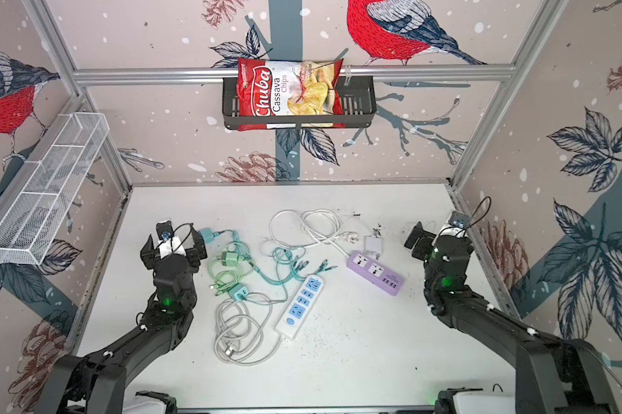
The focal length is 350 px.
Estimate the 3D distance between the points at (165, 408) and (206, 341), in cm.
23.5
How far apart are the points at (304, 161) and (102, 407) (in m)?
0.97
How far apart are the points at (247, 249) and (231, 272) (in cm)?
8.8
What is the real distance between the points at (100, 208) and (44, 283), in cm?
38.7
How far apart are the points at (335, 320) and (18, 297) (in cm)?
74.9
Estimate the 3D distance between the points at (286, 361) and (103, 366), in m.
0.49
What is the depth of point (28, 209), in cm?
75.2
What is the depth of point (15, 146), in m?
0.78
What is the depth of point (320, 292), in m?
0.95
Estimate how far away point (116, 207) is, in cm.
124.7
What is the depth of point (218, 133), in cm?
114.6
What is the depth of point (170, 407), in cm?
66.9
